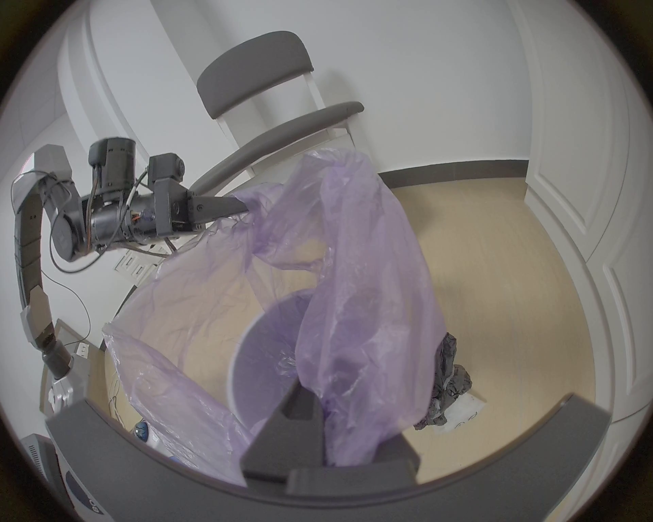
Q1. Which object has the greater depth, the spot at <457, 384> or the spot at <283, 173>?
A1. the spot at <283, 173>

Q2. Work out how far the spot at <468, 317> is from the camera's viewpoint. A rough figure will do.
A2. 336 millimetres

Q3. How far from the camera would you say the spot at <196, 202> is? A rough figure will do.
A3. 151 millimetres

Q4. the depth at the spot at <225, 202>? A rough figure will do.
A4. 168 millimetres

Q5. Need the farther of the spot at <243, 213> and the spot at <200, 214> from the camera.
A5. the spot at <243, 213>

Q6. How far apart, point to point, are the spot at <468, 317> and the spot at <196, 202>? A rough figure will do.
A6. 541 millimetres

